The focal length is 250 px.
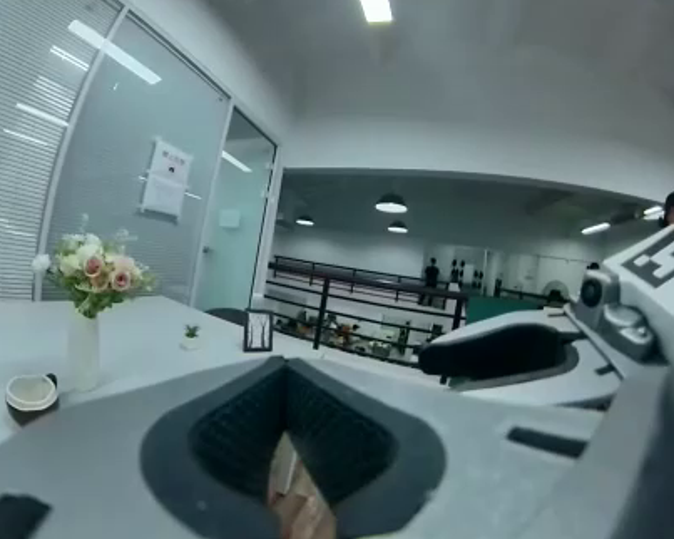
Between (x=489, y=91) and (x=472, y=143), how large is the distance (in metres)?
0.683

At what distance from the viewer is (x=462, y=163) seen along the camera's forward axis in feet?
7.287

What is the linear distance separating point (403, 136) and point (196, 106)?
1.972 metres

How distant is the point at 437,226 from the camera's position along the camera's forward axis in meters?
5.306

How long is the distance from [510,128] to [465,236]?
11.051 feet

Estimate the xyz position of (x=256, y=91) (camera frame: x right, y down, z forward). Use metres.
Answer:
(-0.717, -1.705, 1.958)

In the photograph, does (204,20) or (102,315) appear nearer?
(102,315)

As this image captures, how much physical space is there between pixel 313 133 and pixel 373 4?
5.217 ft

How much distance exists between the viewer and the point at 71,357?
0.336 m

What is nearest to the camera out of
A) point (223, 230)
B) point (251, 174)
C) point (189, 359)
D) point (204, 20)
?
point (189, 359)

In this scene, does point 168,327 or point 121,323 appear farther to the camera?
point 168,327

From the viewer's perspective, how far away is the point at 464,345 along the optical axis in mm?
155

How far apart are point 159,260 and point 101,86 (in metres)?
1.111

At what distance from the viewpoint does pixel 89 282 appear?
0.318 m

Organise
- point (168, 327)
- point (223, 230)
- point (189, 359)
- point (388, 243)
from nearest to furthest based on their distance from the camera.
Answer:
point (189, 359) < point (168, 327) < point (223, 230) < point (388, 243)

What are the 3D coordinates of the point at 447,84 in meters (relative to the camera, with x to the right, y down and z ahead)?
(1.271, -1.905, 2.239)

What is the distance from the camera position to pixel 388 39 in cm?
210.9

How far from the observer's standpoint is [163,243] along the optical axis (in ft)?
4.581

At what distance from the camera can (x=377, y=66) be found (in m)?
2.429

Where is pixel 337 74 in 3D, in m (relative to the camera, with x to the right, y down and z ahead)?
(0.090, -2.343, 2.541)

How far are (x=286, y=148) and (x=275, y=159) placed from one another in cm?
25.0

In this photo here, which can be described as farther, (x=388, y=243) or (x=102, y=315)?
(x=388, y=243)

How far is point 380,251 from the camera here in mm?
5741
